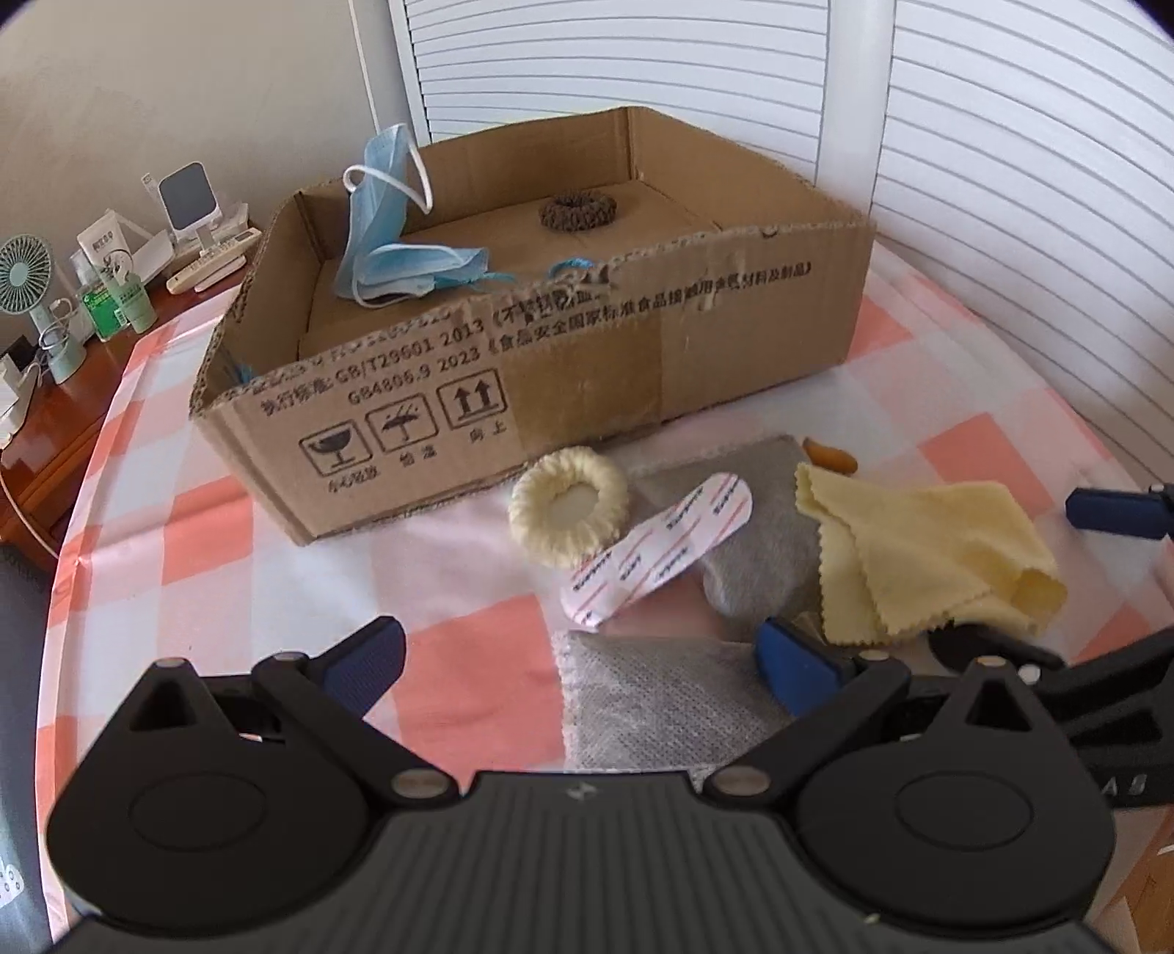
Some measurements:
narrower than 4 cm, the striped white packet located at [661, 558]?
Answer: Yes
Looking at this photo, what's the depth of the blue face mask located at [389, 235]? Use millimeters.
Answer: 275 mm
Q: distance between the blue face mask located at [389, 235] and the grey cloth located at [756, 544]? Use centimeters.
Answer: 25.6 cm
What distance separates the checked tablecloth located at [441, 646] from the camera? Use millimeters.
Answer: 170 mm
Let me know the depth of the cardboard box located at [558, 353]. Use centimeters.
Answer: 16.9 cm
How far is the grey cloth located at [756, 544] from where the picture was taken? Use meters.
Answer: 0.164 m
